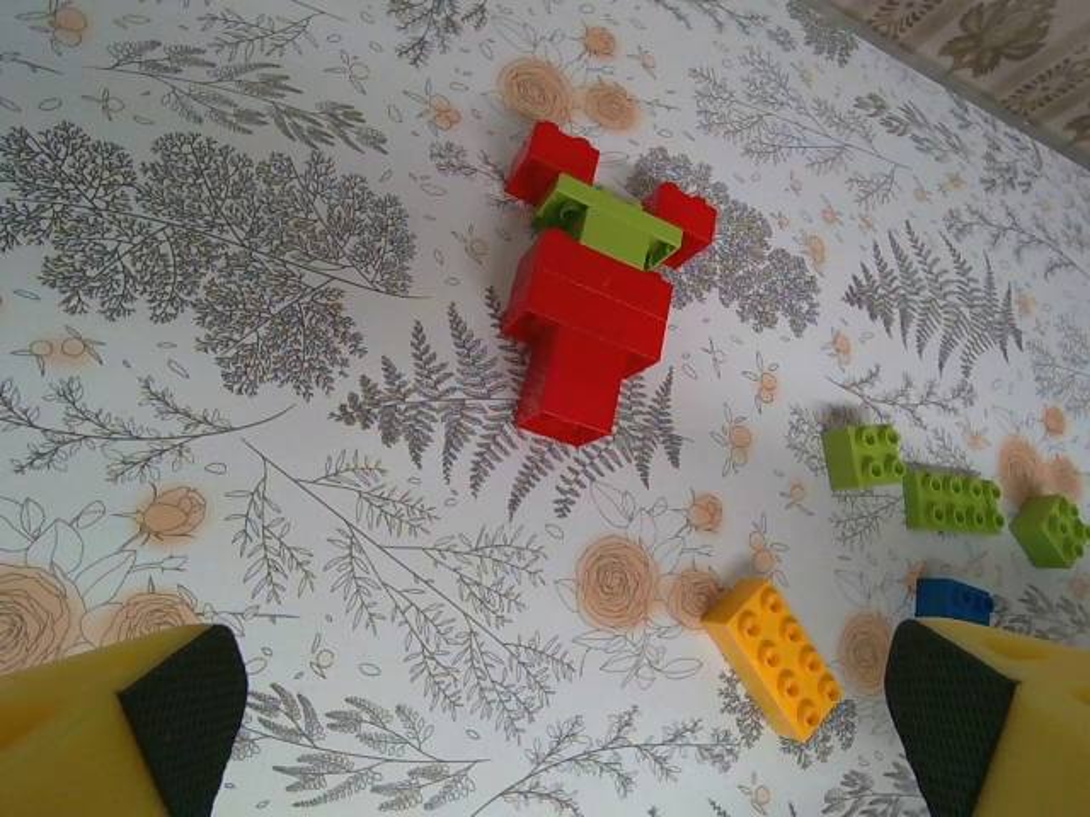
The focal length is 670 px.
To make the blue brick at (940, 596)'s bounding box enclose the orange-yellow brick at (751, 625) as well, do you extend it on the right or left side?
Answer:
left
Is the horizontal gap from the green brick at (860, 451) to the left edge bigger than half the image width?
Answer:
yes
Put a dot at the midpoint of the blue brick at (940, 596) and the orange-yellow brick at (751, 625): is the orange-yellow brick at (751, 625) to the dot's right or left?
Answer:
left
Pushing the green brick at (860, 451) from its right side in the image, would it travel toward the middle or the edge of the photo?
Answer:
the middle
